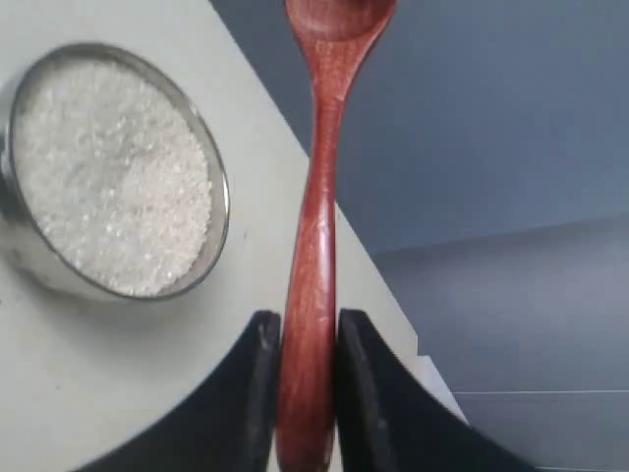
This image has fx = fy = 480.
Operator: Any idea how far the spot at pixel (157, 336) is from the spot at pixel (499, 267)? Use cm. Format: JSON
Robot: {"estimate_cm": 89.4}
Operator: Check which of the spot at pixel (525, 238) and the spot at pixel (157, 336) is farther from the camera. Format: JSON
Robot: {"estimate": "spot at pixel (525, 238)"}
Operator: How far is the spot at pixel (594, 291) to the spot at pixel (616, 36)? Use cm. Format: JSON
Robot: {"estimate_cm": 56.7}
Operator: What's the z-distance of the spot at pixel (499, 267) from the camera? Use cm. Format: JSON
Robot: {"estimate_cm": 105.3}
Operator: please estimate depth for the spot at pixel (33, 145)
Use cm. Format: JSON
Robot: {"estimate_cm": 20.6}
Operator: Quick one: depth of the spot at pixel (616, 36)? Use cm. Format: JSON
Robot: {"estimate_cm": 64.5}
Operator: How far into the scene is the spot at pixel (107, 147), counting from the camera? Use cm. Format: JSON
Robot: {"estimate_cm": 24.9}
Operator: Length of the straight line joining the spot at pixel (33, 145) and the spot at pixel (107, 147)? Use cm. Format: JSON
Robot: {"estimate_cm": 4.5}
